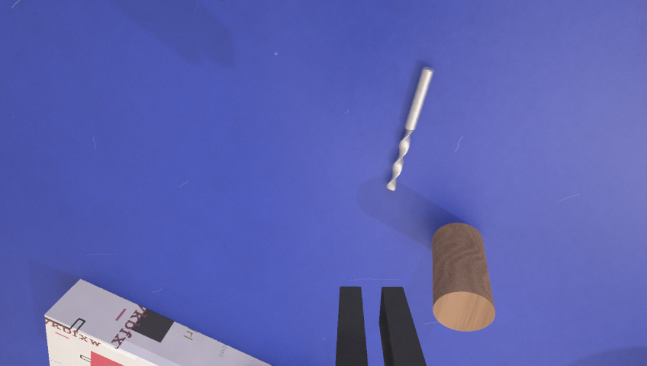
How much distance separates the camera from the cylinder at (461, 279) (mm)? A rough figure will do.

149 millimetres.

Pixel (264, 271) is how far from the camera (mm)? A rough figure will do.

227 millimetres.

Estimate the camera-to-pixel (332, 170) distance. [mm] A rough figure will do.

178 millimetres.

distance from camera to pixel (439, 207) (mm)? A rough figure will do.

176 millimetres.

